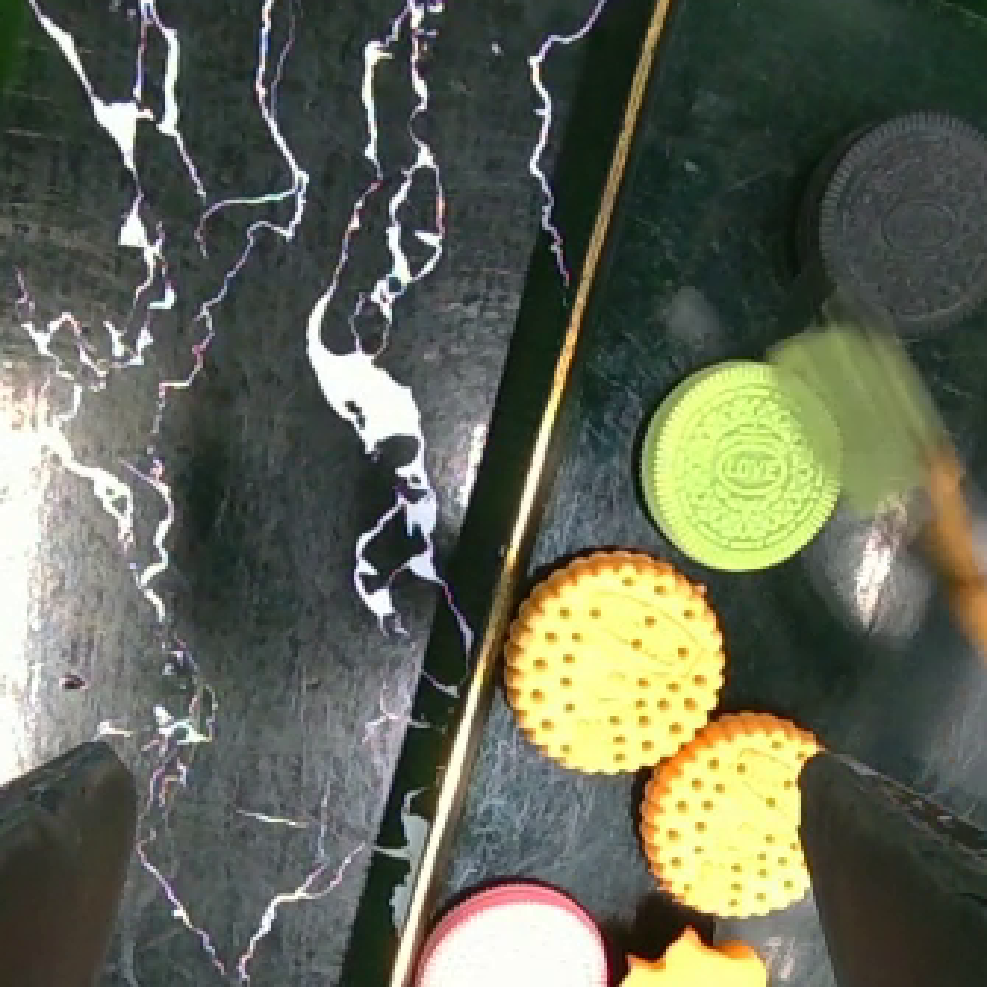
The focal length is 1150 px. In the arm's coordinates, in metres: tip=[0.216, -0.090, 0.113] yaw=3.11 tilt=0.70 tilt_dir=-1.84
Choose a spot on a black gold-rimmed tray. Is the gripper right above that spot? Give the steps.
Black gold-rimmed tray: at (814, 25)
Spot straight below the gripper: (385, 625)
Error right in the picture ≈ 0.090 m
Error up in the picture ≈ 0.127 m
Picture right, in the arm's axes = (cos(yaw), sin(yaw)) = (cos(3.11), sin(3.11)) = (-1.000, 0.032)
Picture up, in the arm's axes = (-sin(yaw), cos(yaw)) = (-0.032, -1.000)
Move = error right · picture right + error up · picture up = 0.090 · (-1.000, 0.032) + 0.127 · (-0.032, -1.000) = (-0.094, -0.124) m
Target = tip + move = (0.216, -0.090) + (-0.094, -0.124) = (0.122, -0.214) m
Distance to move = √((-0.094)² + (-0.124)²) = 0.156 m
Lined up (within 0.02 m)? 0.156 ≥ 0.02, so no
